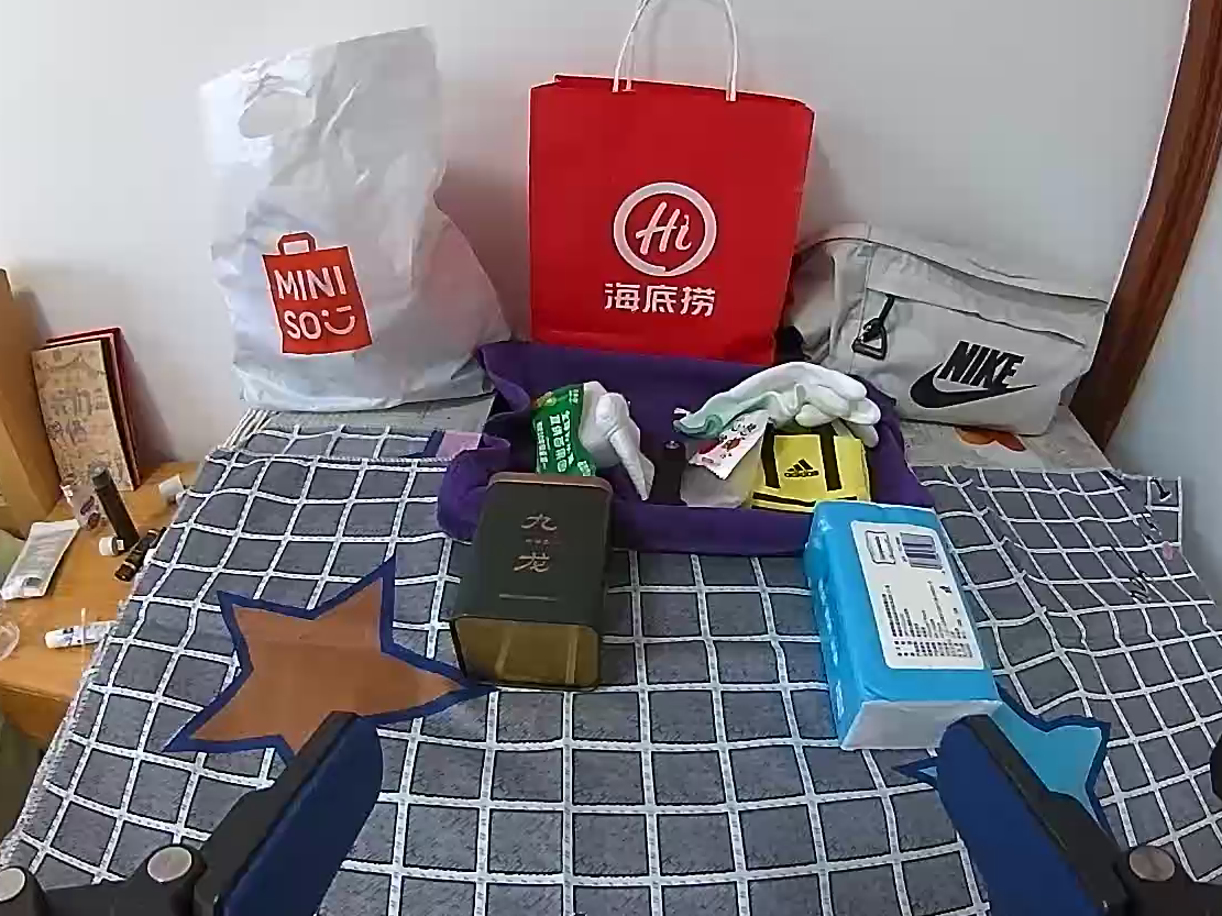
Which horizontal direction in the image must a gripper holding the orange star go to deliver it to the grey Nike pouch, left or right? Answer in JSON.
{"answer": "right"}

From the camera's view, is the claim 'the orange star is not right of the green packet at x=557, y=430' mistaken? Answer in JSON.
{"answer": "no"}

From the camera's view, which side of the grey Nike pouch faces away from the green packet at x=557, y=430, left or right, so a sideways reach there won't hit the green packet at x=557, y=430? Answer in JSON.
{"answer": "right"}

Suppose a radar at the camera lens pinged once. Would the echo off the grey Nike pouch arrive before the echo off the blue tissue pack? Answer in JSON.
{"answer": "no"}

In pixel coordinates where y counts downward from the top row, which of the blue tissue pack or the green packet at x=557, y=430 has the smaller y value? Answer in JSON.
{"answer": "the green packet"}

